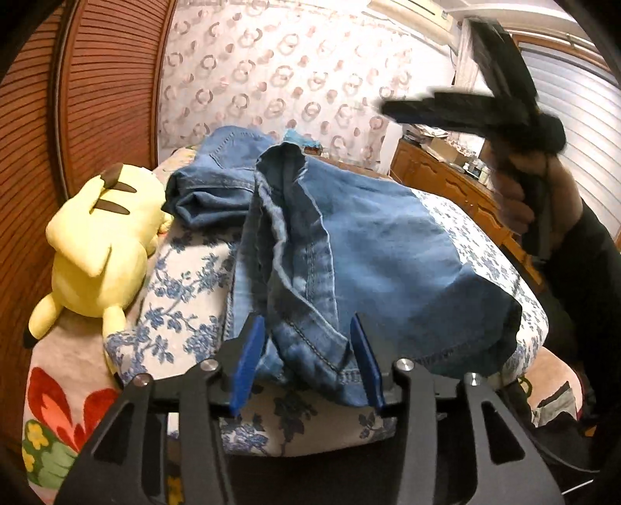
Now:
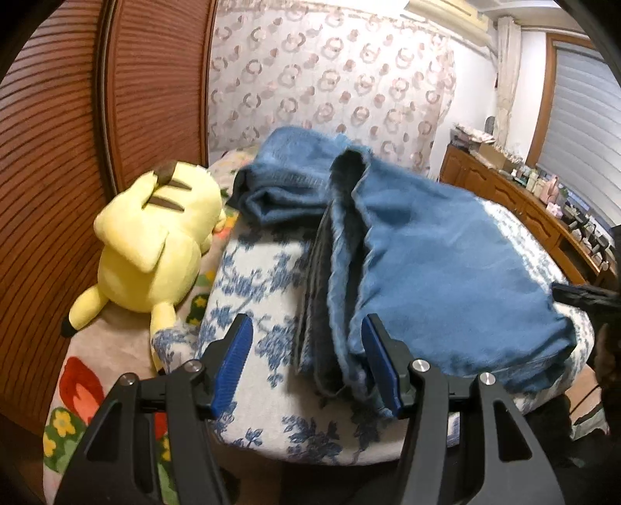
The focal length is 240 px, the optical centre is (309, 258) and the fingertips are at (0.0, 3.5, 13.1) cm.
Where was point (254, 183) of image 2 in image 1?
[184, 188]
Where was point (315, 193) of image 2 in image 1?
[242, 194]
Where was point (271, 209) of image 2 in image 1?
[200, 212]
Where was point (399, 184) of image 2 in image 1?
[323, 178]
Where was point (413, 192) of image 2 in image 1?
[337, 186]
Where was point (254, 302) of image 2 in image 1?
[183, 303]
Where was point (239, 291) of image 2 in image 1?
[169, 293]
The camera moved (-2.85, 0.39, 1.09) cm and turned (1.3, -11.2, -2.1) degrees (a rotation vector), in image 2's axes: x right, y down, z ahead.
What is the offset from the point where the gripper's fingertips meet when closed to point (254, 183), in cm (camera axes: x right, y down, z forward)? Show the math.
In image 1: (184, 188)
Lens distortion: too large to triangulate
Depth ≈ 23.6 cm
Right of the camera ≈ -5.7 cm
Down from the camera ≈ -7.7 cm
From the fingertips = (right, down, depth) − fingertips = (-5.7, -7.7, 23.6) − (0.0, 3.5, 13.1) = (-5.7, -11.2, 10.5) cm
Between the fingers? no
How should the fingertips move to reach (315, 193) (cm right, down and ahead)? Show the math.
In image 1: (242, 194)
Lens distortion: too large to triangulate
Depth ≈ 26.3 cm
Right of the camera ≈ 0.7 cm
Down from the camera ≈ -7.3 cm
From the fingertips = (right, down, depth) − fingertips = (0.7, -7.3, 26.3) − (0.0, 3.5, 13.1) = (0.7, -10.8, 13.2) cm
Between the fingers? no
